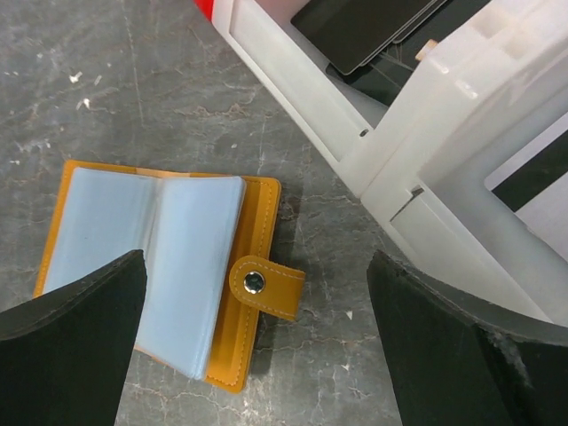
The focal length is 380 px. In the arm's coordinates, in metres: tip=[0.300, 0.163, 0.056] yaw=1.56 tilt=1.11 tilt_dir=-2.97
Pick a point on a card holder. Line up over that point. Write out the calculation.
Card holder: at (258, 286)
Spot straight below the gripper: (271, 260)
Offset right in the image ≈ -0.006 m
Offset up in the image ≈ -0.011 m
Image right, in the arm's axes = (cos(yaw), sin(yaw)) = (cos(1.56), sin(1.56)) = (0.011, 1.000)
Image up, in the arm's axes = (-sin(yaw), cos(yaw)) = (-1.000, 0.011)
Move = offset right × image right + offset up × image up = -0.006 × (0.011, 1.000) + (-0.011) × (-1.000, 0.011) = (0.011, -0.006) m
Target = tip + move = (0.300, 0.163) + (0.011, -0.006) = (0.311, 0.157) m
Distance to move = √(0.011² + (-0.006)²) = 0.013 m
Lined up before the move (within 0.02 m)? 0.013 < 0.02, so yes
